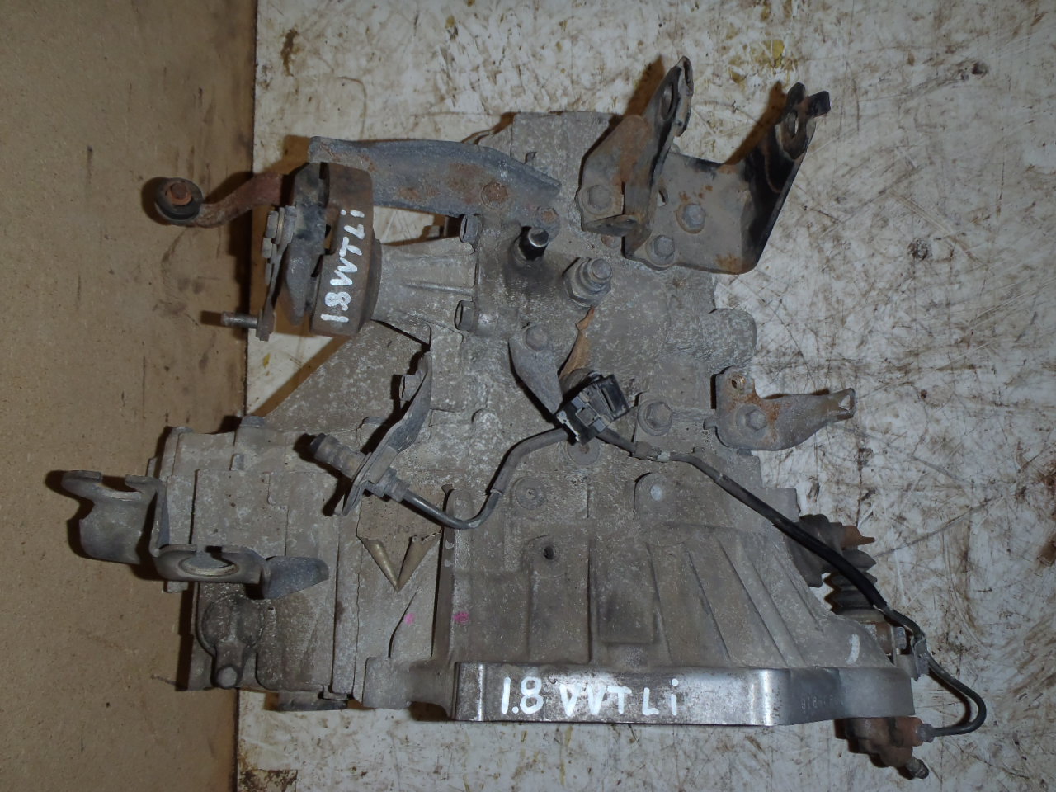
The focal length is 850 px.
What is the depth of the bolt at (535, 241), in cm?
51.0
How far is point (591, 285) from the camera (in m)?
0.497
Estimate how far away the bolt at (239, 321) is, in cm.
57.0
